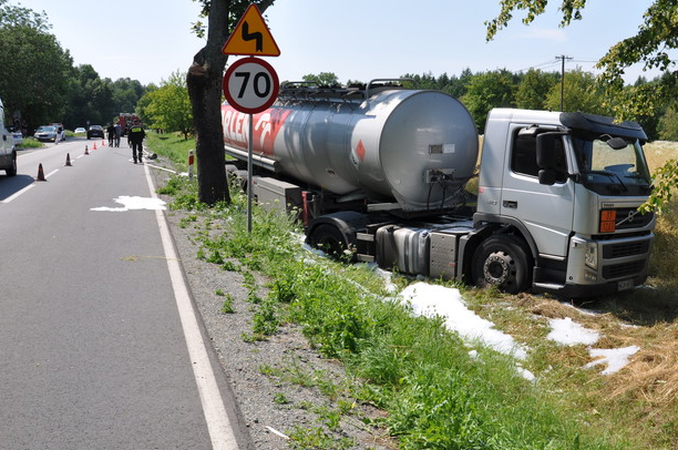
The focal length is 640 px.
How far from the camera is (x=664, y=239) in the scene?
10.1 meters

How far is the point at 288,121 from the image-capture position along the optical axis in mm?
12612

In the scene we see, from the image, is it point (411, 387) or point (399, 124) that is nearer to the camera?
point (411, 387)

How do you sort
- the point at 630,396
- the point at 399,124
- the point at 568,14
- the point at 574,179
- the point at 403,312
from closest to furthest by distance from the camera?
the point at 630,396 → the point at 403,312 → the point at 574,179 → the point at 399,124 → the point at 568,14

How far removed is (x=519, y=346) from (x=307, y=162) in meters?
6.11

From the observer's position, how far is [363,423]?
4147 mm

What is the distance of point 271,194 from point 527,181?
6.11m

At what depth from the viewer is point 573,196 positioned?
7.88 m

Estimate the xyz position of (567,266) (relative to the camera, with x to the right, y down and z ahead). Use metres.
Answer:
(2.89, 0.52, 7.96)

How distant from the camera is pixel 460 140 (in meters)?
10.3

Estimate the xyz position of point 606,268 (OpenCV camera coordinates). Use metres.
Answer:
(3.37, 0.55, 7.91)

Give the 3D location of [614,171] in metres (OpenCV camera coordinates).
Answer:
(3.57, -0.70, 8.16)

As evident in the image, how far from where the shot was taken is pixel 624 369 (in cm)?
596

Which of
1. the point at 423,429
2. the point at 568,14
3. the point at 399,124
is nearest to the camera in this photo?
the point at 423,429

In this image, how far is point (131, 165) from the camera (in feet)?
92.3

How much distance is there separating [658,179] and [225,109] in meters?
14.5

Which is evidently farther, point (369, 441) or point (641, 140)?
point (641, 140)

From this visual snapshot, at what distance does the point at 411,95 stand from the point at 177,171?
17.6 m

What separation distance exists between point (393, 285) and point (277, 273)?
206 centimetres

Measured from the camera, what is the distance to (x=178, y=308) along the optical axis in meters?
6.77

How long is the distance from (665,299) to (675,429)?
13.8 ft

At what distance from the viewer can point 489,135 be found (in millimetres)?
8763

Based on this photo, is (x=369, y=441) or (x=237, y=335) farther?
(x=237, y=335)
